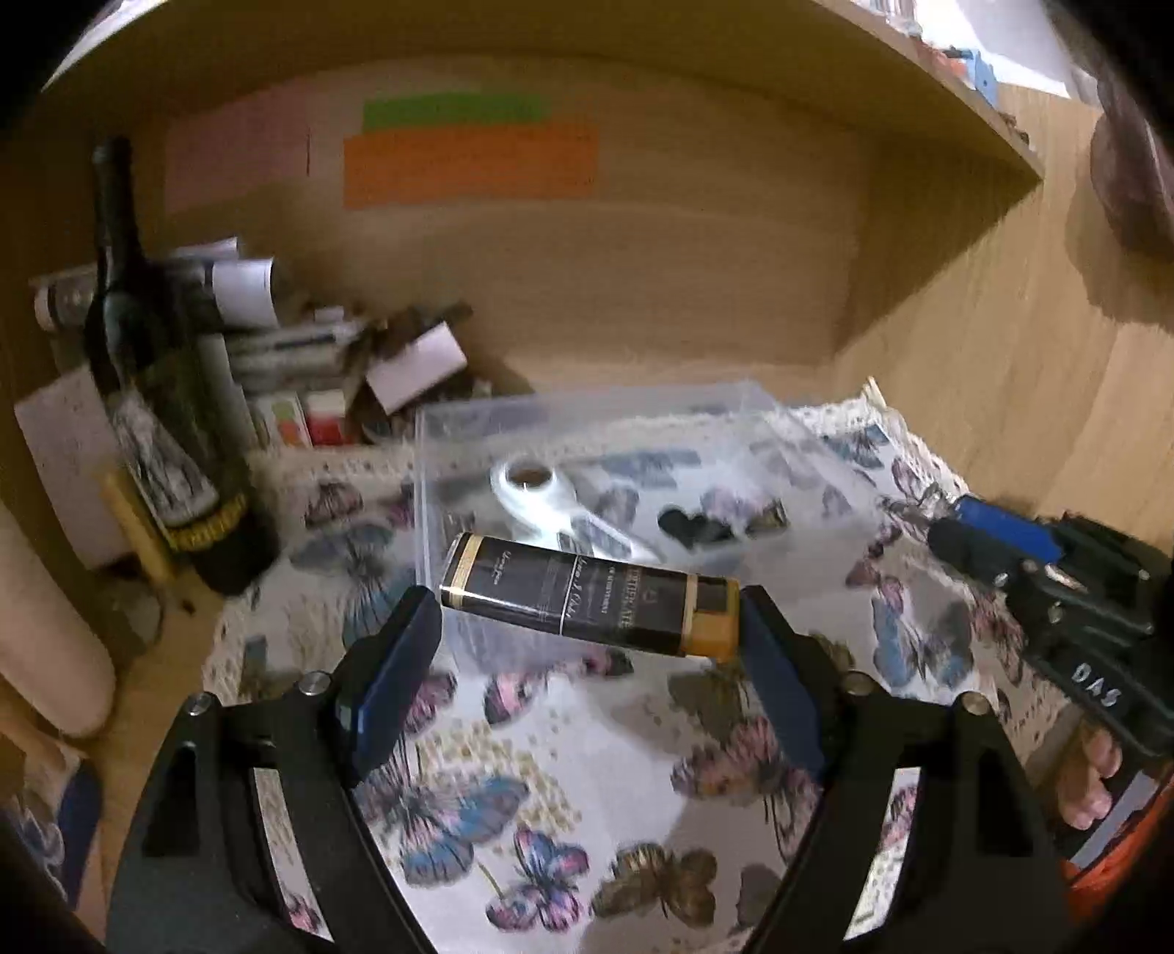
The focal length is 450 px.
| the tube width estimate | 0.022 meters. |
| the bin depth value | 0.355 meters. |
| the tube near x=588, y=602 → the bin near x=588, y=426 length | 0.256 meters. |
